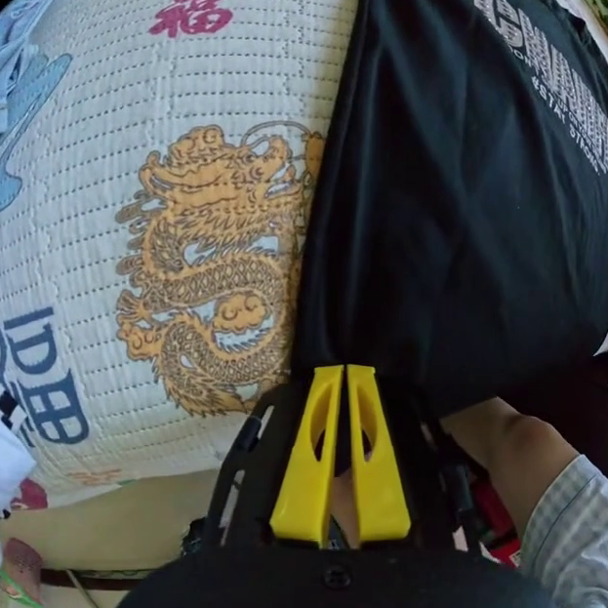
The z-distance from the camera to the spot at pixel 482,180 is 177 mm.
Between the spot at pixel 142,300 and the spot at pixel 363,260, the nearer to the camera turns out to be the spot at pixel 142,300.
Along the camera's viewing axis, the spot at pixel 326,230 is 153 mm out.
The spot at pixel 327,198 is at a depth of 148 mm.
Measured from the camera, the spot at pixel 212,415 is 149 mm away.
